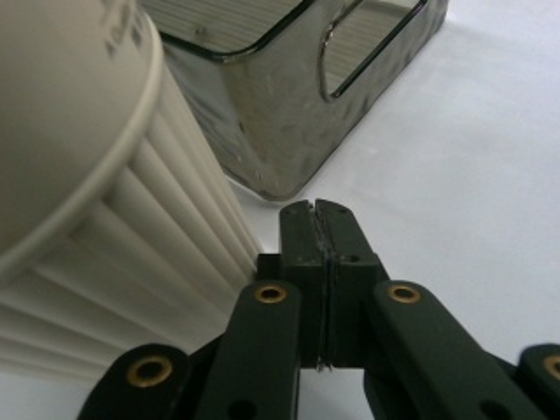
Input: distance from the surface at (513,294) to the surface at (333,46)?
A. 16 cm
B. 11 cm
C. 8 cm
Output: A
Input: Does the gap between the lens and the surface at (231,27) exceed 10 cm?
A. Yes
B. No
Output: A
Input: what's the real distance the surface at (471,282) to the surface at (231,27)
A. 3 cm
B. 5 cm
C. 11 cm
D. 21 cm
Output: D
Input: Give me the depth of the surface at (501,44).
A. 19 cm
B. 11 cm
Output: A
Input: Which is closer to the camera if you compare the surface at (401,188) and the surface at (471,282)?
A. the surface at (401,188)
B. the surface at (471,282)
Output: B
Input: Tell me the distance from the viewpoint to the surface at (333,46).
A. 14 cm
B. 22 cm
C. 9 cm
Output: B
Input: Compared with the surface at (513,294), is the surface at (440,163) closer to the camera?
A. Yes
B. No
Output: B
